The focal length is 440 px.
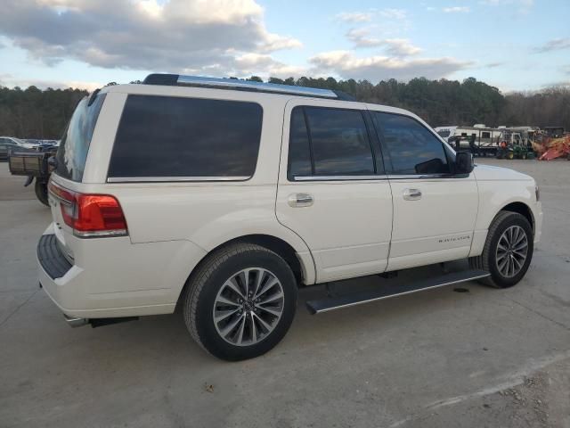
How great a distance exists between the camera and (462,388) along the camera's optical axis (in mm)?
2846

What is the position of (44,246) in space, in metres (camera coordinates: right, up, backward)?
(-1.92, -0.26, -3.49)

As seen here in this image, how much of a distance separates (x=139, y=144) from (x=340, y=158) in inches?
61.6

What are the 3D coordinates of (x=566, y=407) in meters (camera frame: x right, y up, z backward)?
(1.71, -1.17, -2.64)

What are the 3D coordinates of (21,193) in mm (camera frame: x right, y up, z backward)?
(-8083, 643, -13414)

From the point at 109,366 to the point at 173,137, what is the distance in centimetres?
171

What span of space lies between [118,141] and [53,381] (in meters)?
1.68

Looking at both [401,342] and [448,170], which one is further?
[448,170]

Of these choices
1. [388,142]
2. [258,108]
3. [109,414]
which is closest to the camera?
[109,414]

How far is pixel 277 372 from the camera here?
3061 millimetres

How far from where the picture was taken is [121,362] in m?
3.21

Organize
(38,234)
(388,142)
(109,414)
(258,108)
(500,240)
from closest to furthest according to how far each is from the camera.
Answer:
1. (109,414)
2. (258,108)
3. (388,142)
4. (500,240)
5. (38,234)

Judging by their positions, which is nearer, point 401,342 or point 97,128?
point 97,128

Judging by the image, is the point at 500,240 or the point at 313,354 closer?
the point at 313,354

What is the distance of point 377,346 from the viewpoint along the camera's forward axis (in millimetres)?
3430

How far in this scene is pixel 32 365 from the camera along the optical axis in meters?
3.15

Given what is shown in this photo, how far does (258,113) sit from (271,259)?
1072 millimetres

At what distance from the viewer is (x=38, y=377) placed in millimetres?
2994

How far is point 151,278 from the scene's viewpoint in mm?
2820

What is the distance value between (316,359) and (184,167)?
169 cm

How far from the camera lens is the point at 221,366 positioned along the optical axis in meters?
3.14

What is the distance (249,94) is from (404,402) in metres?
2.35

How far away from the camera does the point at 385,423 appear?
2510mm
